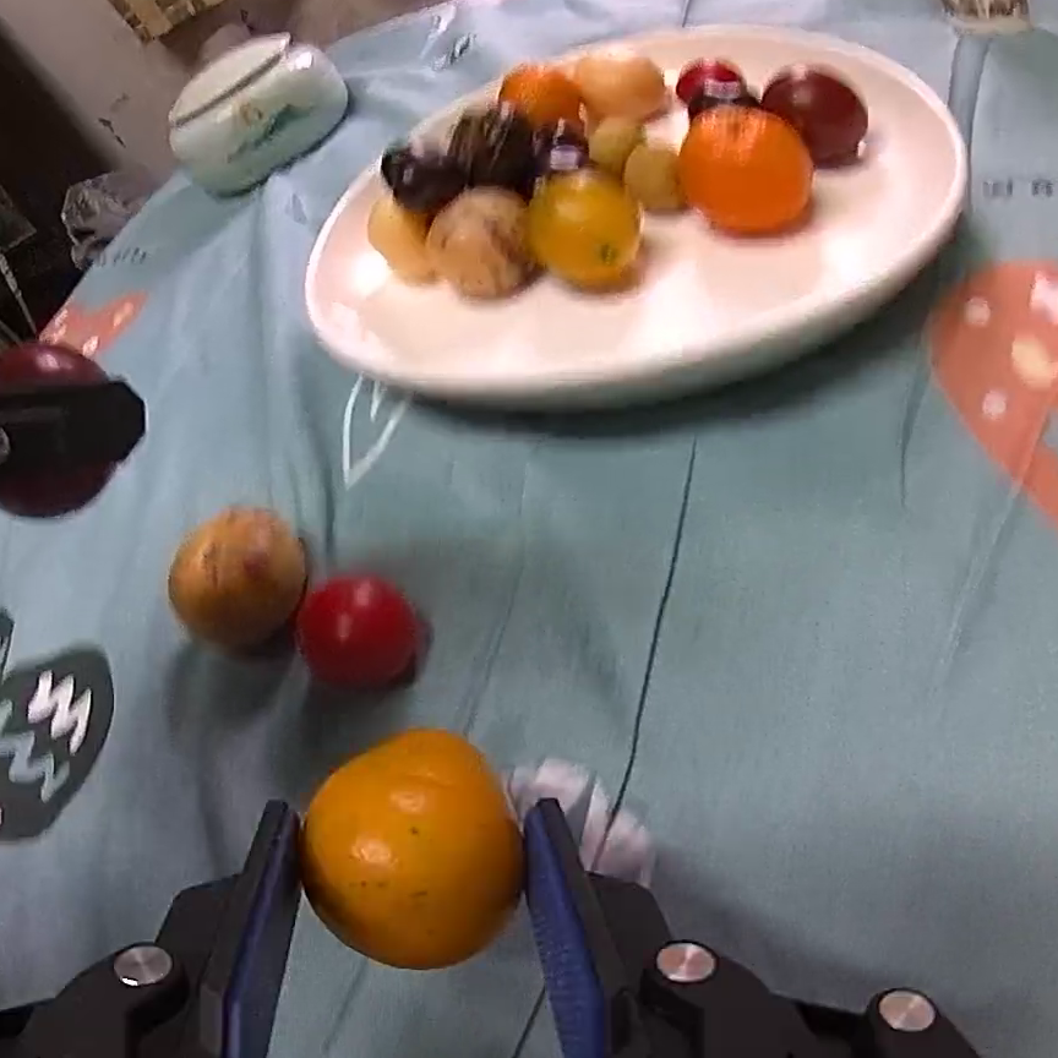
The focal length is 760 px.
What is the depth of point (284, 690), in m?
0.22
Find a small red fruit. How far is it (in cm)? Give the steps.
Location: (359, 628)
Opposite edges: (296, 633), (426, 633)
Span in pixels = 426 − 296 = 130 px
Physical span ≈ 3.4 cm
Depth = focal length × physical span / span in pixels = 760 × 3.4 / 130 = 19.9 cm
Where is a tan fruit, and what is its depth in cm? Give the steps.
Location: (236, 578)
Opposite edges: (209, 644), (266, 510)
Span in pixels = √((266 − 209)² + (644 − 510)²) = 146 px
Physical span ≈ 4.4 cm
Depth = focal length × physical span / span in pixels = 760 × 4.4 / 146 = 22.9 cm
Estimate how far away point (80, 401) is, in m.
0.13
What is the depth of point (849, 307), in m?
0.15
